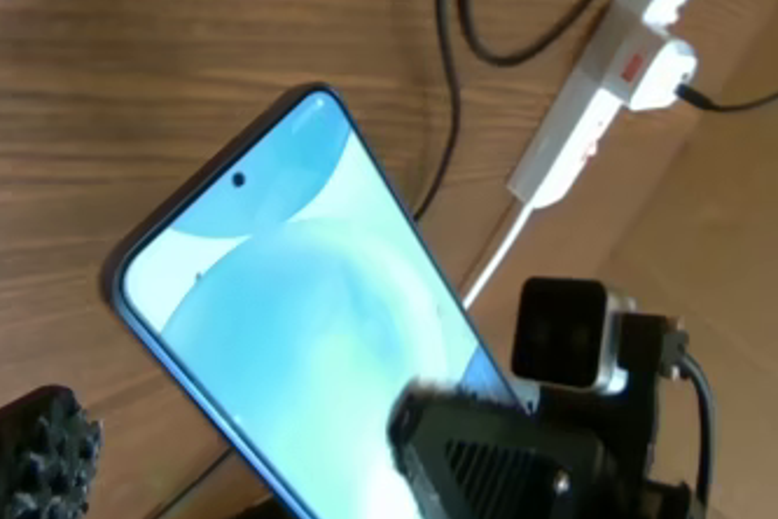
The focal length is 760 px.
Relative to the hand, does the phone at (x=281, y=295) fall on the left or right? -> left
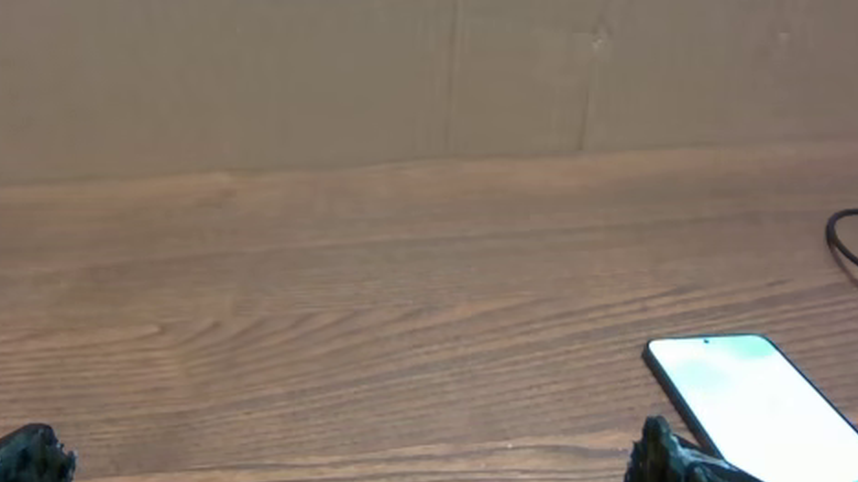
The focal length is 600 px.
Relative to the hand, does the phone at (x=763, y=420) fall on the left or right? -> right
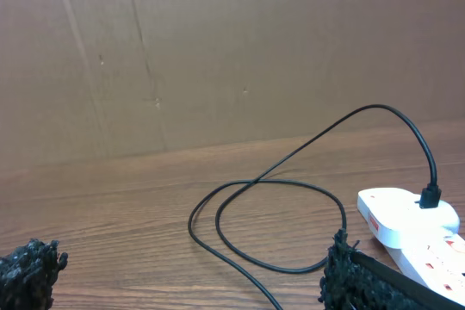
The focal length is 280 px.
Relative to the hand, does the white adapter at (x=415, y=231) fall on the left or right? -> right
